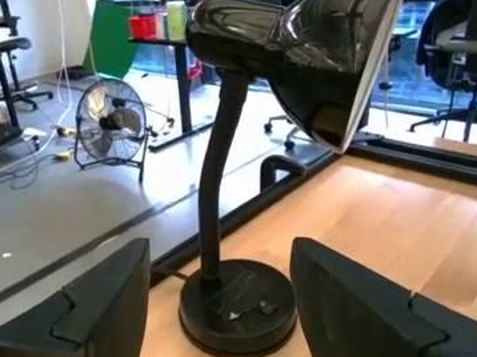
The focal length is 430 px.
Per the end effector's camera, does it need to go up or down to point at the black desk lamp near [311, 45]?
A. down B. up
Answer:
B
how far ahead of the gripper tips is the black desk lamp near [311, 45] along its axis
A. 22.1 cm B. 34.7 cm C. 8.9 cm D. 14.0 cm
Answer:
A
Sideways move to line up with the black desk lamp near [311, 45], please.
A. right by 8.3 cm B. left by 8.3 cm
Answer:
A
